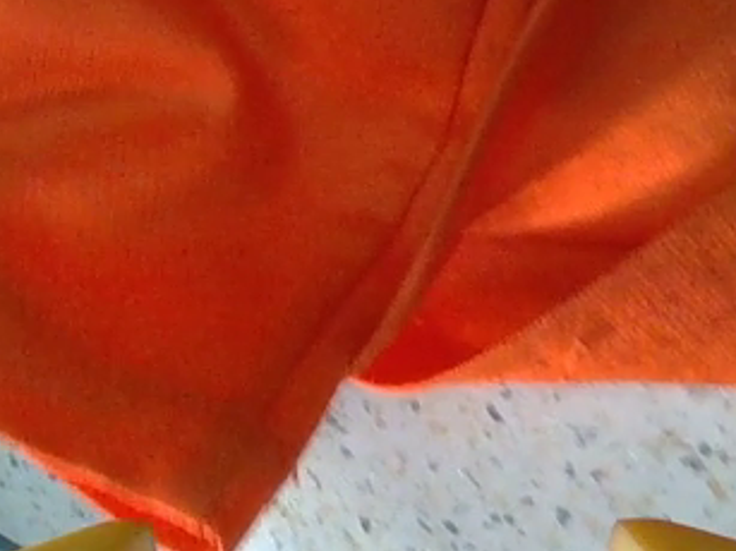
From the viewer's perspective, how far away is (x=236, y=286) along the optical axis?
5.47 inches

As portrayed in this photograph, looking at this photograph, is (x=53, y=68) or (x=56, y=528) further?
(x=56, y=528)

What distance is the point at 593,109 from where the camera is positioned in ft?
0.441

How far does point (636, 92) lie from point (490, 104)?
21mm

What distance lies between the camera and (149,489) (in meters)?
0.119

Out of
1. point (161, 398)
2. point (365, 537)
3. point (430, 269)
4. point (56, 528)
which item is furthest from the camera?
point (56, 528)

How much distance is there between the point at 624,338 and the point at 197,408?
0.059 m

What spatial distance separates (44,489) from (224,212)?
0.159 m

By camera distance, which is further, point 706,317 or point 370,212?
point 370,212

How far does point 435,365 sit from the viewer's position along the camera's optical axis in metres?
0.159

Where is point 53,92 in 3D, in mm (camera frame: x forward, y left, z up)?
(146, 50, 29)

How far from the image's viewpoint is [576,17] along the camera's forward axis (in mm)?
131

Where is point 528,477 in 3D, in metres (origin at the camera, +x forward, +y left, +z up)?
(0.176, -0.030, -0.037)

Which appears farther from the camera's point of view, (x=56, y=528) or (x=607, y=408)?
(x=56, y=528)

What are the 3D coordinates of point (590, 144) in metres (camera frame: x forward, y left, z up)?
(0.137, -0.033, 0.019)

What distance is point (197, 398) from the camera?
127mm

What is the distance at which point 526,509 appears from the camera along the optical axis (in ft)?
0.589

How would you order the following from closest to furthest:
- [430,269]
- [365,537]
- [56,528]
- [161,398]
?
1. [161,398]
2. [430,269]
3. [365,537]
4. [56,528]

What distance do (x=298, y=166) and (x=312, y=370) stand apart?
0.112 feet

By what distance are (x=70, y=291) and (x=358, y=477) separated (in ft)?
0.286

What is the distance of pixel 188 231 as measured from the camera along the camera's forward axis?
0.463ft

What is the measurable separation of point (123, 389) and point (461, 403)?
0.238 ft

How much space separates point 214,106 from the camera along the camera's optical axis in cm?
14.7
